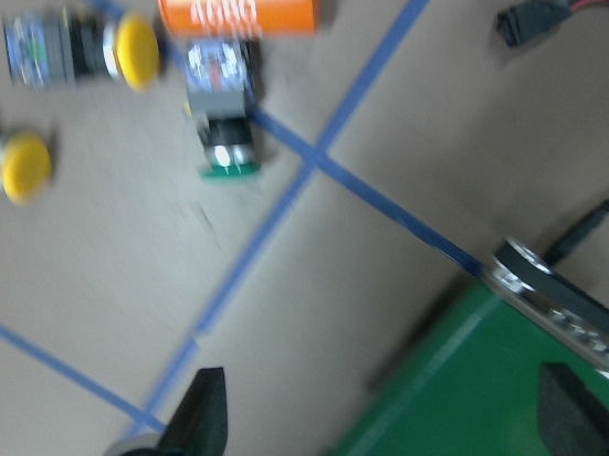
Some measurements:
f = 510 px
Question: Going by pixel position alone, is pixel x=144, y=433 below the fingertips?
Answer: yes

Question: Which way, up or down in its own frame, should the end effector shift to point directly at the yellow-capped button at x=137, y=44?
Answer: up

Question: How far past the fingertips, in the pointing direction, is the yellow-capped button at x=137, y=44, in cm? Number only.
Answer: 14.3

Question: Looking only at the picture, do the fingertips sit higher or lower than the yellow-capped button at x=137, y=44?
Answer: lower

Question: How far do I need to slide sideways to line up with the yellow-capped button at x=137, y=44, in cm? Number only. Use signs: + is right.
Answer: -12.6

